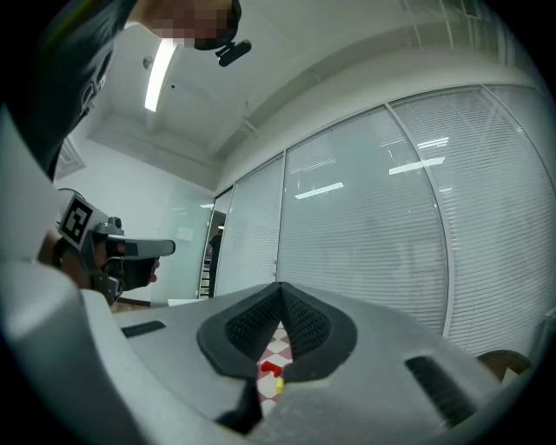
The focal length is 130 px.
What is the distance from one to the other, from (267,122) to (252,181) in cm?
122.4

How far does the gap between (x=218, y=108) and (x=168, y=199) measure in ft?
6.15

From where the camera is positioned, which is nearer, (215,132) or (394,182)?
(394,182)

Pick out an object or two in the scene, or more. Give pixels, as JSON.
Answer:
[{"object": "red block", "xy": [269, 368]}]

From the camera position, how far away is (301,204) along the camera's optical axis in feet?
3.42

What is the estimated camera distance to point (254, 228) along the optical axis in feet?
4.51

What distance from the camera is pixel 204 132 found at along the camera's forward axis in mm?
2244

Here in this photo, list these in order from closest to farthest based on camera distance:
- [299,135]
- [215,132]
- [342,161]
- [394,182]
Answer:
[394,182], [342,161], [299,135], [215,132]

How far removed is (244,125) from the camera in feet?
6.42

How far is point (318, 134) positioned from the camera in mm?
1108

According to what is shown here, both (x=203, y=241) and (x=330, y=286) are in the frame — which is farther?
(x=203, y=241)

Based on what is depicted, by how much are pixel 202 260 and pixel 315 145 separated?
2654 millimetres

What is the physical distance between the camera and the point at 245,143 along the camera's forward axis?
2.32m

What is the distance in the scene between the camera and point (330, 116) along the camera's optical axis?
1.04 metres

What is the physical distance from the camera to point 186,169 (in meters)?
2.32

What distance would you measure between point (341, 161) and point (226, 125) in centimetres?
223.5

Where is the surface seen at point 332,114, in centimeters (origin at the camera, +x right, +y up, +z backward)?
(52.2, 103.7, -103.3)

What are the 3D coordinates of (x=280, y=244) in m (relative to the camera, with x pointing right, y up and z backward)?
(0.006, -0.214, -1.081)
